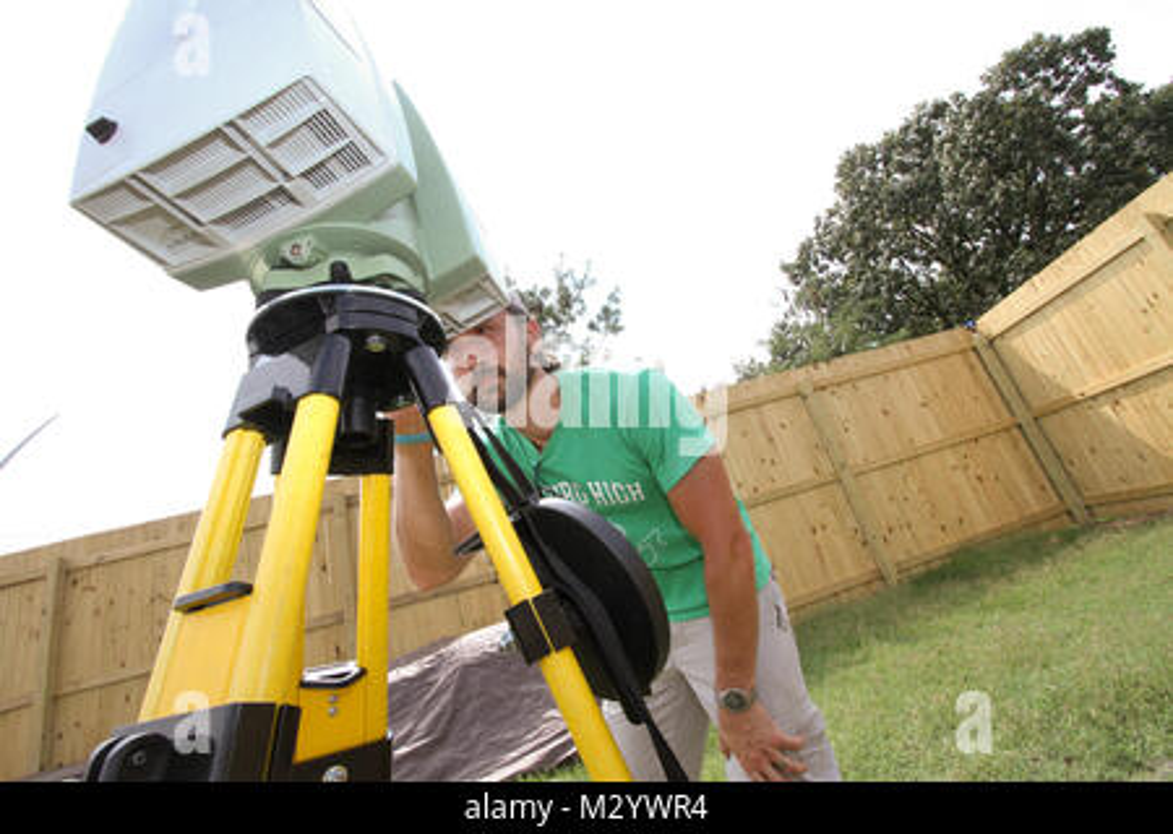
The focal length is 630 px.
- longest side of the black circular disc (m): 0.20
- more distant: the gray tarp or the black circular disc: gray tarp
